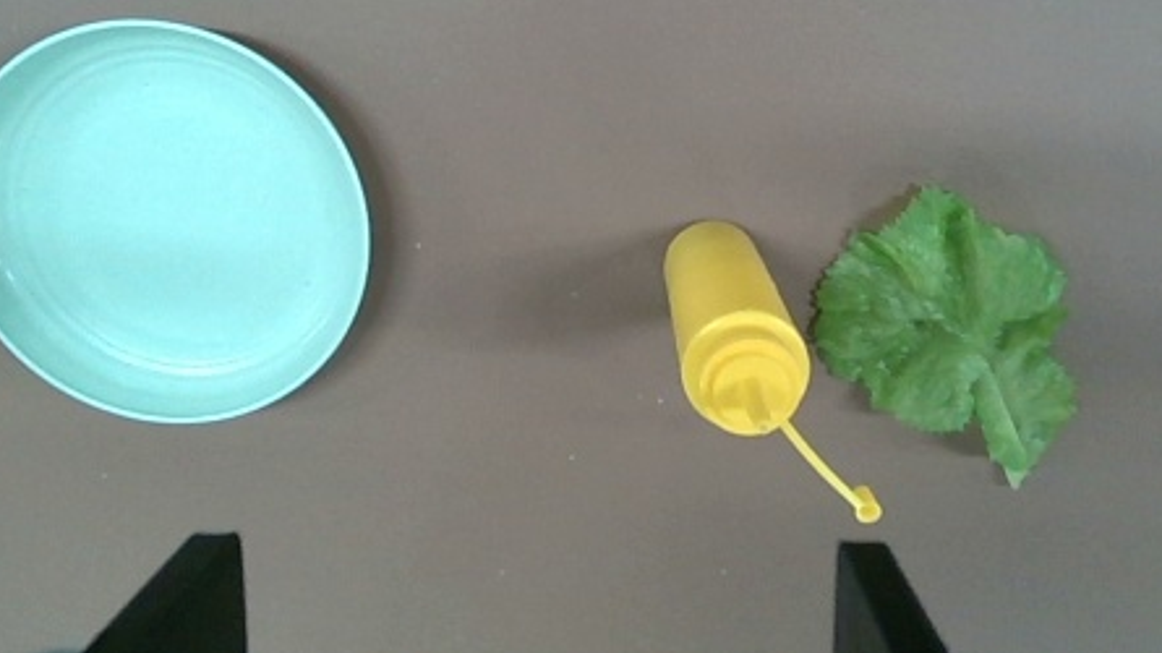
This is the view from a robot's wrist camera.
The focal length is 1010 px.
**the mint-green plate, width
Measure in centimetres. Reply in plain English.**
The mint-green plate is approximately 19.8cm in width.

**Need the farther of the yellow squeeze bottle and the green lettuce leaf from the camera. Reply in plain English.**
Given the yellow squeeze bottle and the green lettuce leaf, the farther one from the lens is the green lettuce leaf.

